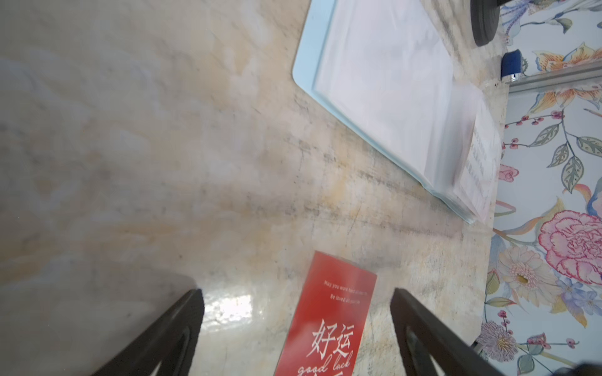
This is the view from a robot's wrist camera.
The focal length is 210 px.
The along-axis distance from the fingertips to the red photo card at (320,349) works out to 2.4cm.
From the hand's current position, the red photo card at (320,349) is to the right.
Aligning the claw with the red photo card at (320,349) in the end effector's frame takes 1.6cm right and 8.3cm down.
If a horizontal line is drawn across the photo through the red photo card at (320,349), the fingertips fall above it.
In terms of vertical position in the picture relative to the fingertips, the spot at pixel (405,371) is further down.
